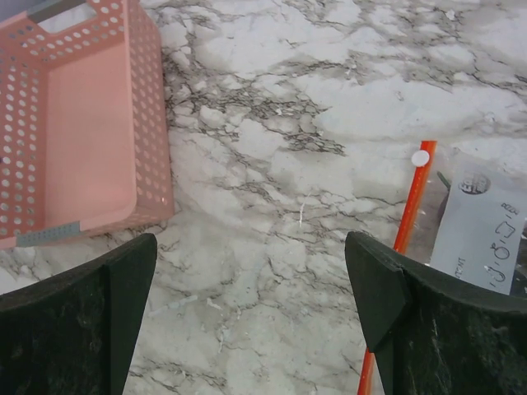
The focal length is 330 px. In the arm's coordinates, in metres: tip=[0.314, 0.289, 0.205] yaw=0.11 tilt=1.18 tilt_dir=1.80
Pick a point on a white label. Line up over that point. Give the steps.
White label: pixel (482, 234)
Going straight down, the gripper lands at: (309, 266)
Offset right in the image ≈ 0.137 m
Offset up in the image ≈ 0.015 m
Image right, in the arm's axes = (cos(yaw), sin(yaw)) = (cos(0.11), sin(0.11)) = (0.994, 0.110)
Image up, in the arm's axes = (-sin(yaw), cos(yaw)) = (-0.110, 0.994)
Move = offset right × image right + offset up × image up = 0.137 × (0.994, 0.110) + 0.015 × (-0.110, 0.994) = (0.135, 0.030) m
New position = tip + move = (0.314, 0.289) + (0.135, 0.030) = (0.449, 0.319) m
Length of the move = √(0.135² + 0.030²) = 0.138 m
Already lined up (within 0.02 m)? 0.138 ≥ 0.02, so no
